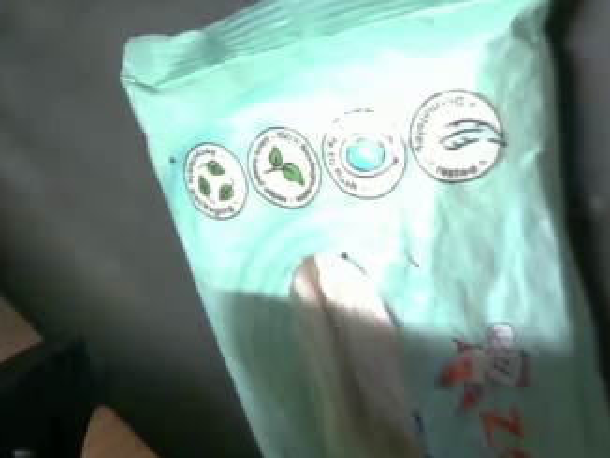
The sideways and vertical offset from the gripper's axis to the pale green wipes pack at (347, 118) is 0.004 m to the left and 0.035 m up.
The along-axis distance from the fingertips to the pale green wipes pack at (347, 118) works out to 0.019 m.
